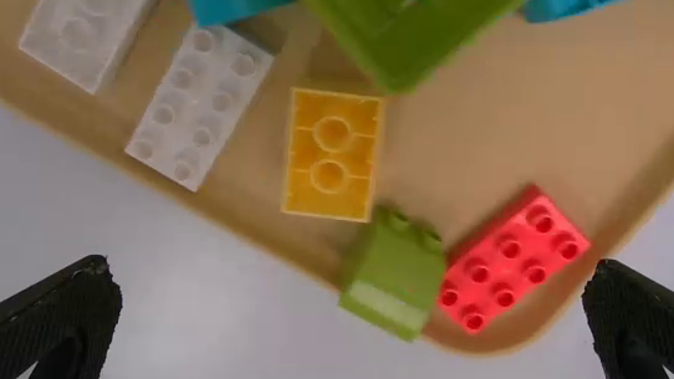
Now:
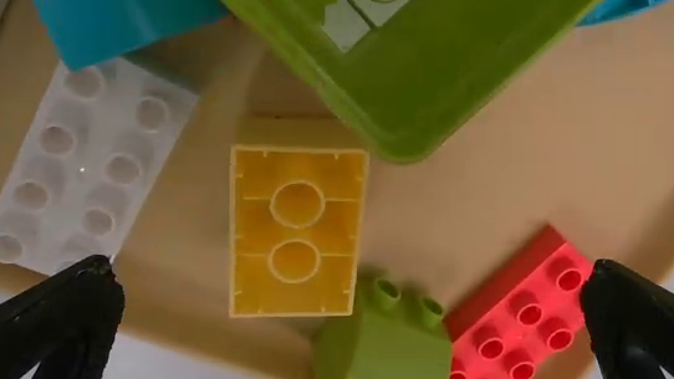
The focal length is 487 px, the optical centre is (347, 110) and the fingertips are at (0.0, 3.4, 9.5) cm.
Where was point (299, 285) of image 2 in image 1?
[331, 195]
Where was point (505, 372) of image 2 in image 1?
[491, 297]
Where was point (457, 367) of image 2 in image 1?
[449, 286]
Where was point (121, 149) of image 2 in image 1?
[221, 89]
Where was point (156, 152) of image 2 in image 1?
[243, 93]
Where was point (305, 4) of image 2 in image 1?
out of view
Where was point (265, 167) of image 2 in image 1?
[314, 106]
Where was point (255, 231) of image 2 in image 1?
[303, 152]
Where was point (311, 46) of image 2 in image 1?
[349, 25]
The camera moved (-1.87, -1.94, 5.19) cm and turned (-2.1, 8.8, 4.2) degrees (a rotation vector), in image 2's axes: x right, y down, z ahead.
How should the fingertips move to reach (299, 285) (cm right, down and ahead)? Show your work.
Match in image 1: (331, 195)
Lens distortion: small
Without the rotation = (331, 195) rotated by (2.1, -8.8, -4.2) degrees = (261, 182)
Disparity in y = 182 - 285 = -103 px
Pixels from centre = 182 - 110 = 72 px
Depth = (focal length · move down - pixels from centre · move ahead) / disparity = (487 · (-1.94) - 72 · 5.19) / (-103) = (-944.78 - 373.68) / (-103) = -1318.46 / (-103) = 12.8 cm
Right of the camera = (x - centre x) · depth / focal length = (299 - 347) · 12.8 / 487 = -1.3 cm
Down from the camera = (y - centre y) · depth / focal length = (285 - 110) · 12.8 / 487 = 4.6 cm
From the fingertips = (right, down, depth) - fingertips = (-1.3, 4.6, 12.8) - (0.0, 3.4, 9.5) = (-1.3, 1.2, 3.3) cm
Is that point where the fingertips would close? no
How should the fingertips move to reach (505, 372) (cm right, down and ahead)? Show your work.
Match in image 1: (491, 297)
Lens distortion: small
Without the rotation = (491, 297) rotated by (2.1, -8.8, -4.2) degrees = (423, 263)
Disparity in y = 263 - 372 = -109 px
Pixels from centre = 263 - 110 = 153 px
Depth = (focal length · move down - pixels from centre · move ahead) / disparity = (487 · (-1.94) - 153 · 5.19) / (-109) = (-944.78 - 794.07) / (-109) = -1738.85 / (-109) = 16.0 cm
Right of the camera = (x - centre x) · depth / focal length = (505 - 347) · 16.0 / 487 = 5.2 cm
Down from the camera = (y - centre y) · depth / focal length = (372 - 110) · 16.0 / 487 = 8.6 cm
From the fingertips = (right, down, depth) - fingertips = (5.2, 8.6, 16.0) - (0.0, 3.4, 9.5) = (5.2, 5.2, 6.5) cm
Is that point where the fingertips would close? no
